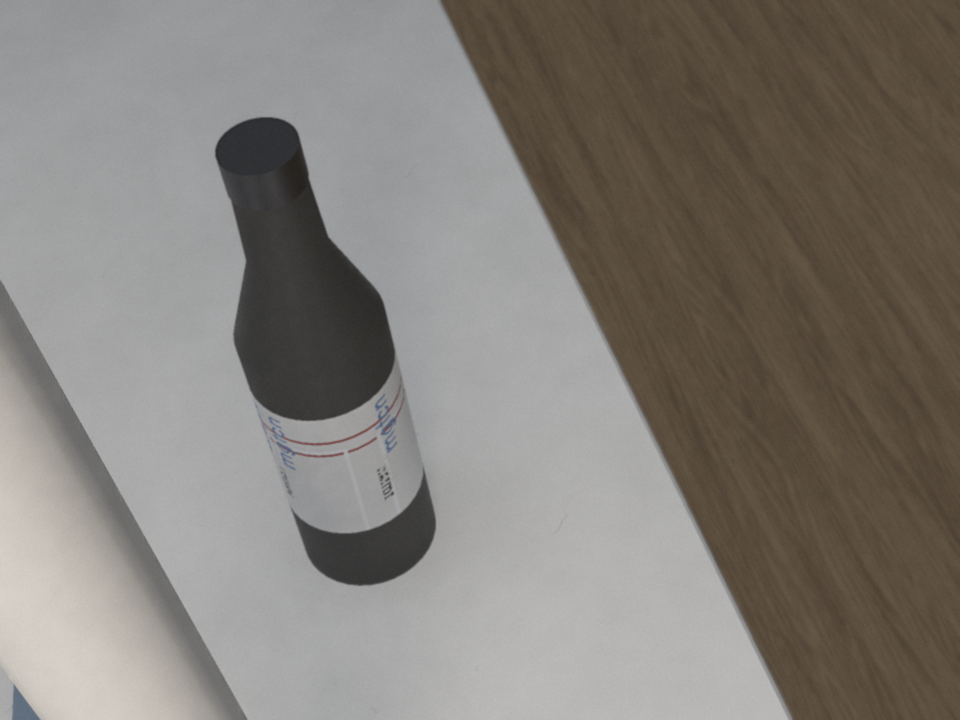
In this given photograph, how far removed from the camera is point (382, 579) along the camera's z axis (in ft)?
2.504

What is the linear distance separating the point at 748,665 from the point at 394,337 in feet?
0.812

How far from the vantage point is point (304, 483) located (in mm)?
714

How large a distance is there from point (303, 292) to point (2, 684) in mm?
243

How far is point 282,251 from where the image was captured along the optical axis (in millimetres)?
630

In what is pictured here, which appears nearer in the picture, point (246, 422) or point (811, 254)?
point (246, 422)

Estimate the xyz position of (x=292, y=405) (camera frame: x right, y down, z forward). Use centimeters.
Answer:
(-7.2, 1.7, 67.3)

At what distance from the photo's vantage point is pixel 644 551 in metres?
0.759

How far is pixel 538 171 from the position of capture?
2244mm

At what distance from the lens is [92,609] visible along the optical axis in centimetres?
38.9

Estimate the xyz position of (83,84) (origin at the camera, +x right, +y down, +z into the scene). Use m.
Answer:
(-0.229, -0.159, 1.017)

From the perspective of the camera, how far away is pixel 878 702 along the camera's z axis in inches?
66.93

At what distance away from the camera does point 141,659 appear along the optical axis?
1.344 ft

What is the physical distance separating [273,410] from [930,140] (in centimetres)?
166.8

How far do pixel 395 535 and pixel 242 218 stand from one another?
0.182 m

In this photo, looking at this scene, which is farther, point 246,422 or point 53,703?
point 246,422

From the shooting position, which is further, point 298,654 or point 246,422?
point 246,422

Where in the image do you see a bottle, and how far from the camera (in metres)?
(322, 369), 0.660 metres
